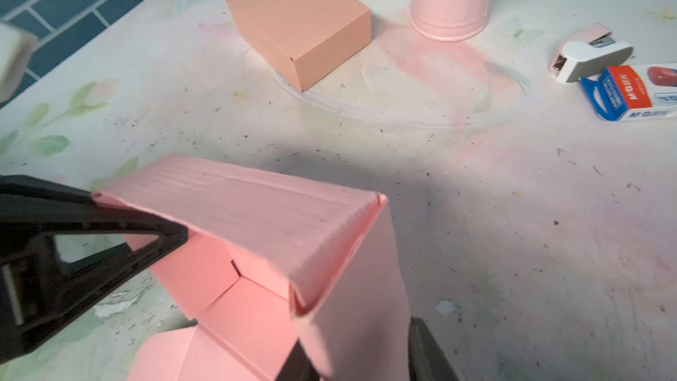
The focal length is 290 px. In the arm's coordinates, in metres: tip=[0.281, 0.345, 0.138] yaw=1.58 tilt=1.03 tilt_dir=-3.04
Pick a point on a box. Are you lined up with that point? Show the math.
Box: at (303, 23)
Going straight down, the gripper lands at: (357, 335)
Gap right in the image ≈ -0.070 m
Gap up in the image ≈ 0.285 m
Image right, in the arm's axes = (cos(yaw), sin(yaw)) = (cos(1.58), sin(1.58)) = (-0.009, 1.000)
Image up, in the arm's axes = (-sin(yaw), cos(yaw)) = (-1.000, -0.009)
Move = gap right × image right + gap up × image up = -0.070 × (-0.009, 1.000) + 0.285 × (-1.000, -0.009) = (-0.284, -0.073) m
New position = tip + move = (0.281, 0.345) + (-0.284, -0.073) = (-0.003, 0.272) m
Distance to move = √((-0.284)² + (-0.073)²) = 0.293 m
Lined up (within 0.02 m)? 0.293 ≥ 0.02, so no
